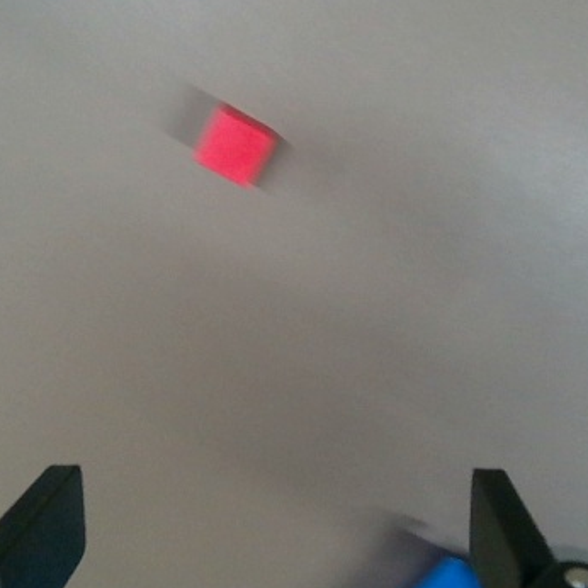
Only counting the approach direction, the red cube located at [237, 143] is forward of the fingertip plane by 0.229 meters.
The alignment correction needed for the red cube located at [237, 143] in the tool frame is 0.038 meters to the left and 0.110 meters up.
